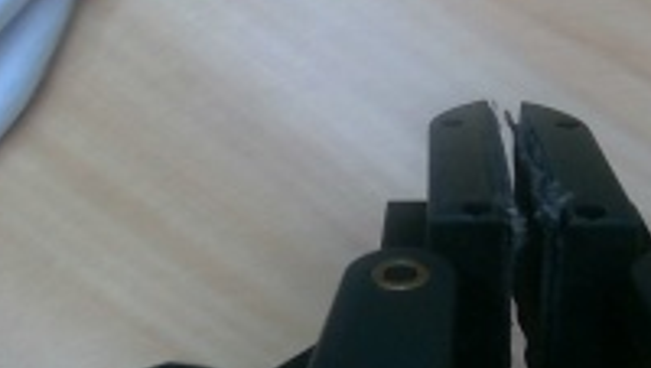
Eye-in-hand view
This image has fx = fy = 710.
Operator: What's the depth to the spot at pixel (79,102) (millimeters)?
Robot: Approximately 157 millimeters
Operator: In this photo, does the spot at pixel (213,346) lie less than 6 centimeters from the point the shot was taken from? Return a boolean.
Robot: False
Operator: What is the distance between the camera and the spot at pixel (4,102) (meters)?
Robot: Approximately 0.15 meters
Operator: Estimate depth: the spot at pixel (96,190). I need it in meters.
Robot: Approximately 0.15 meters
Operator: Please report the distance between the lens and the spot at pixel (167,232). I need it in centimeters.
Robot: Approximately 14 centimeters
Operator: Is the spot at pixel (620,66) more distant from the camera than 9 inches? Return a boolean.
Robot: False
